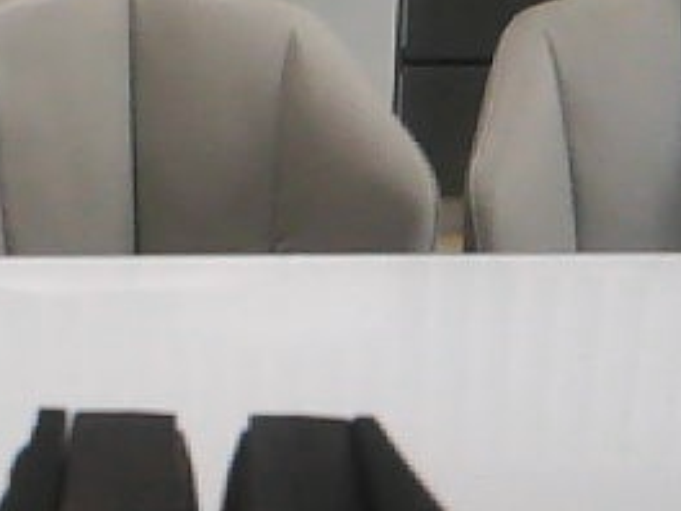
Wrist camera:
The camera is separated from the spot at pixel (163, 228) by one hundred fifteen centimetres.
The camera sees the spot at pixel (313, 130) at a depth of one hundred twelve centimetres.
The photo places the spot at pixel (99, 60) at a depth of one hundred thirteen centimetres.
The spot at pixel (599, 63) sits one hundred twenty-one centimetres from the camera.
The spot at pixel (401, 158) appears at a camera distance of one hundred nine centimetres.
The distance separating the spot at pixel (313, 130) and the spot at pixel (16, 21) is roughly twenty-eight centimetres.
